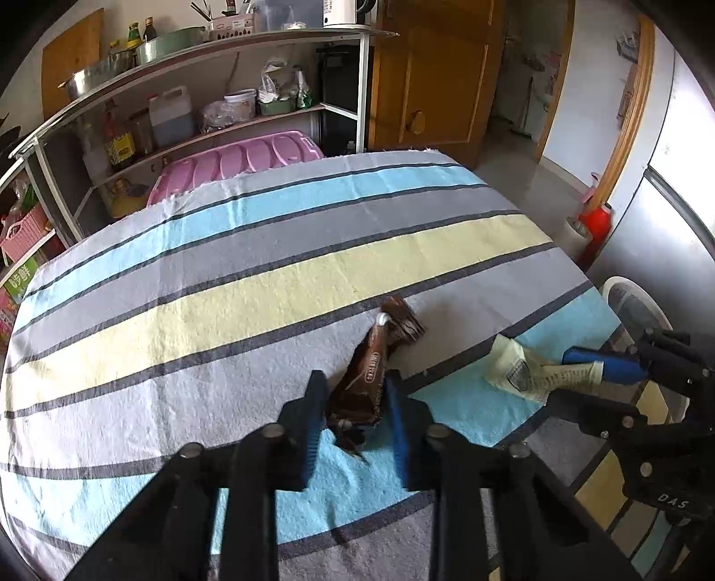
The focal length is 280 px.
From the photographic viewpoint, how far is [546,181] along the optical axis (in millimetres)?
1566

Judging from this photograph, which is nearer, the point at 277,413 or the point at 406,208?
the point at 277,413

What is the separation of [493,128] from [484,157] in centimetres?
104.8

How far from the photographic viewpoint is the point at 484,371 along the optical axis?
0.13 m

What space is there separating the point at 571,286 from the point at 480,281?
92mm

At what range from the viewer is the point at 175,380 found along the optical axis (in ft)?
0.39

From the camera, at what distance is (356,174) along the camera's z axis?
0.811 feet

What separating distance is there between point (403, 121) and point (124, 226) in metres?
1.12

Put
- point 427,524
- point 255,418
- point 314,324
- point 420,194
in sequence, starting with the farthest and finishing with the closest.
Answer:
point 420,194, point 314,324, point 255,418, point 427,524

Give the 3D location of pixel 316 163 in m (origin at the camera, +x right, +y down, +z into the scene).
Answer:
(-0.039, -0.150, 0.259)

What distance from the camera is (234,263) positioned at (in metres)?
0.17

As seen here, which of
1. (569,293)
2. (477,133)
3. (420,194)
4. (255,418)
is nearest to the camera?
(255,418)

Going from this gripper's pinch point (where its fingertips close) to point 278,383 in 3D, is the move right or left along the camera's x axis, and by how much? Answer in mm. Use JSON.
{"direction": "left", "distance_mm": 35}

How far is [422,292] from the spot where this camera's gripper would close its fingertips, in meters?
0.07

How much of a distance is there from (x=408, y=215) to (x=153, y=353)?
20.5 cm

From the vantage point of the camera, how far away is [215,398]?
0.12m

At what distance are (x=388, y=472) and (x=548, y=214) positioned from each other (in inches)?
66.84

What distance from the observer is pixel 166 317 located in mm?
142

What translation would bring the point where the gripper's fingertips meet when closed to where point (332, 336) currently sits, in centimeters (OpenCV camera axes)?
(-1.0, -2.0, 1.0)

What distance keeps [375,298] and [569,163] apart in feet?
8.51

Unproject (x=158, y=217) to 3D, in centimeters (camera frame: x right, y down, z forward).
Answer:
(-18.7, -8.6, 20.5)

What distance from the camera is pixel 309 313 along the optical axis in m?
0.15

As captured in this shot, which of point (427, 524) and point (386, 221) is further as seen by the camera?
point (386, 221)

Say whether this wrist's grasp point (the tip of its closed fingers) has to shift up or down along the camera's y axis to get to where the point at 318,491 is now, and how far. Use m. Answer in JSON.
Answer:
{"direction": "down", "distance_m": 0.042}

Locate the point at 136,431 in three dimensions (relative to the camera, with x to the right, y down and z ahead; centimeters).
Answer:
(-11.3, 6.5, 9.9)

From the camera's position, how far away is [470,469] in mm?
59

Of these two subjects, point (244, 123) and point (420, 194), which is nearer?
point (420, 194)
